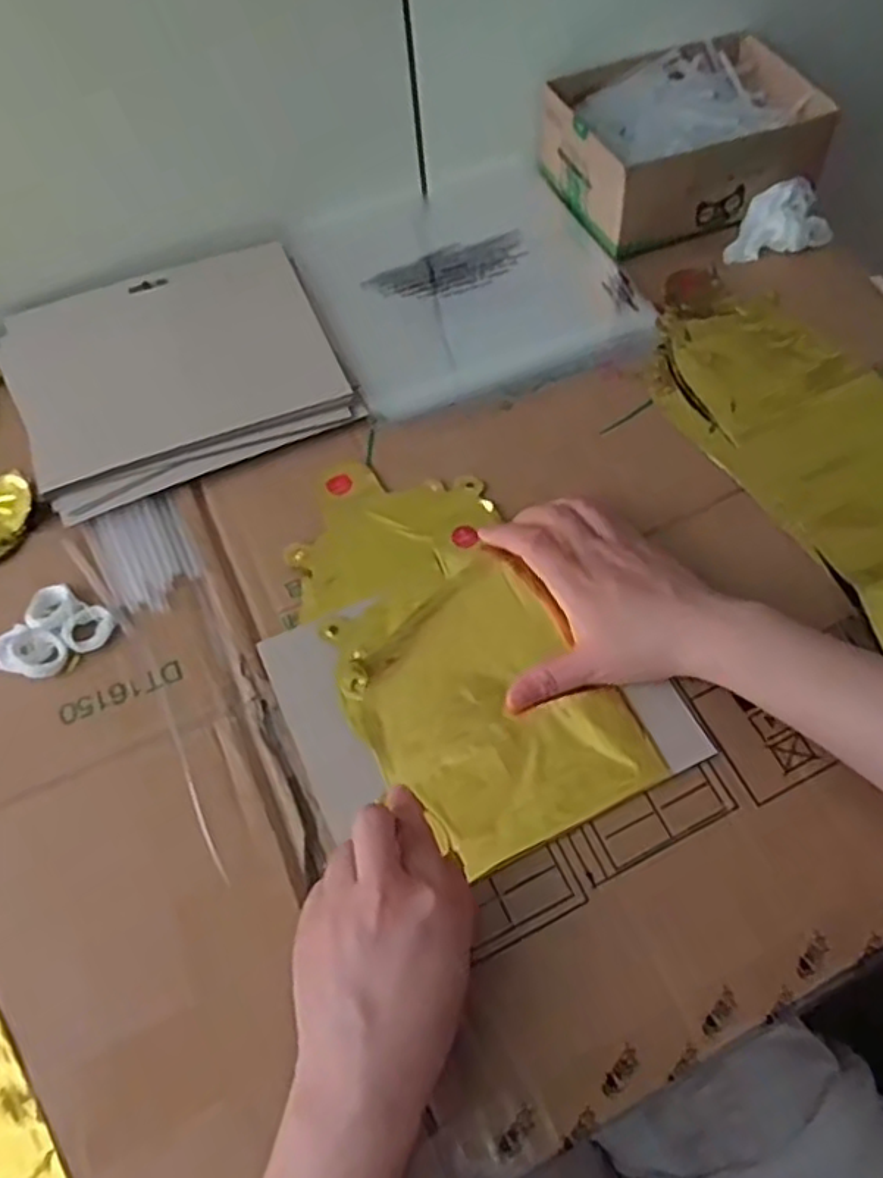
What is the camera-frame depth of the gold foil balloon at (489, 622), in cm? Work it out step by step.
Edges: (327, 476), (564, 832)
Actual span parallel to the image plane: about 23.7 cm
Apparent span = sqrt((564 - 327)^2 + (832 - 476)^2) = 428 px
Focal length: about 820 px
Depth = focal length * actual span / apparent span = 820 * 23.7 / 428 = 45.4 cm
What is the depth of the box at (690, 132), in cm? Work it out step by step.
Edges: (546, 181), (832, 99)
Actual span parallel to the image plane: about 22.6 cm
Apparent span = sqrt((832 - 546)^2 + (181 - 99)^2) = 298 px
Depth = focal length * actual span / apparent span = 820 * 22.6 / 298 = 62.2 cm
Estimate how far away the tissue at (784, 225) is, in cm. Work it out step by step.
Edges: (722, 254), (831, 228)
Actual span parallel to the image plane: about 8.4 cm
Apparent span = sqrt((831 - 722)^2 + (254 - 228)^2) = 112 px
Depth = focal length * actual span / apparent span = 820 * 8.4 / 112 = 61.5 cm
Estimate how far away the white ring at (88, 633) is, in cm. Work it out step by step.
Edges: (67, 646), (111, 613)
Actual span parallel to the image plane: about 3.0 cm
Apparent span = sqrt((111 - 67)^2 + (646 - 613)^2) = 55 px
Depth = focal length * actual span / apparent span = 820 * 3.0 / 55 = 44.7 cm
